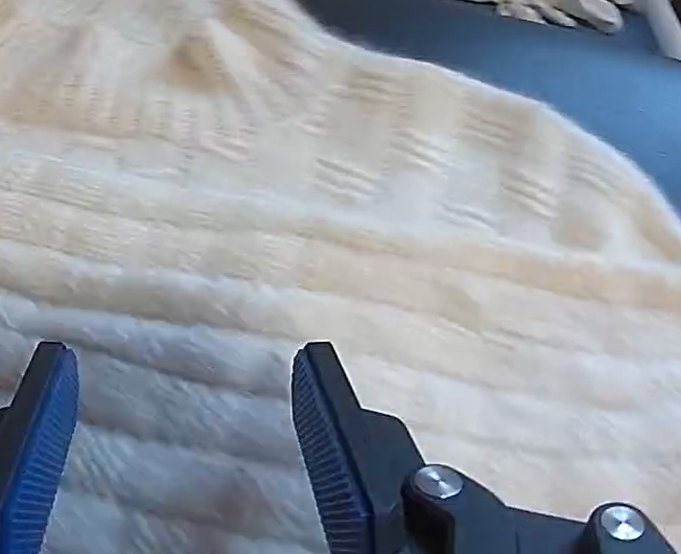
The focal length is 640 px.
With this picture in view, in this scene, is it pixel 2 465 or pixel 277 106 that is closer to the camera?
pixel 2 465

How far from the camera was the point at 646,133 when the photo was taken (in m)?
0.231

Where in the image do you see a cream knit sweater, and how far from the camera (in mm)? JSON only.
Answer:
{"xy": [198, 209], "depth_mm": 169}

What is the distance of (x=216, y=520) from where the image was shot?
0.419 feet

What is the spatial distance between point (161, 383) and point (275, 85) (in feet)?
0.355

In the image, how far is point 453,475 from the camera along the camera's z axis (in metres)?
0.086

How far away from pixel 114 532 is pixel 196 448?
0.026 metres

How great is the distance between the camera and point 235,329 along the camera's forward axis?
15.2 centimetres

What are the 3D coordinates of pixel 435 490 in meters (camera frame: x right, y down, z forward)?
(0.014, 0.028, 0.082)

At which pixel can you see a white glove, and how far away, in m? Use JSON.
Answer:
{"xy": [533, 0], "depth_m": 0.573}

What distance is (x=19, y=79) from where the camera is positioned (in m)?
0.191

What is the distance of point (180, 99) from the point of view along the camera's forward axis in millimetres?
195

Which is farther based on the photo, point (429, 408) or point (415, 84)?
point (415, 84)

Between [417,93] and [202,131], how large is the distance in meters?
0.071

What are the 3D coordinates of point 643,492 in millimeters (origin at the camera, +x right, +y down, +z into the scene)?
(76, 53, 138)

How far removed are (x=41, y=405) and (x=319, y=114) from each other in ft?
0.444

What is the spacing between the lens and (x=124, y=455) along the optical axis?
131 mm

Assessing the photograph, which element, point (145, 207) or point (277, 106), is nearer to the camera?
point (145, 207)

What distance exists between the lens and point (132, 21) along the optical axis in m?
0.217
